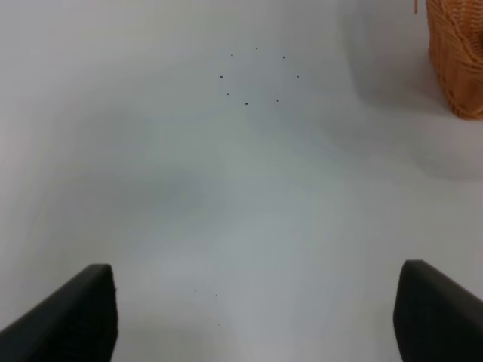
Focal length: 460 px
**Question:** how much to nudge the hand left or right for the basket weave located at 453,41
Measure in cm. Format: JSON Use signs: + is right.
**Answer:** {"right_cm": 18.7}

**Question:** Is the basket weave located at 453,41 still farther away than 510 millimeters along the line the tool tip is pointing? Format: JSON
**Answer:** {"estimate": false}

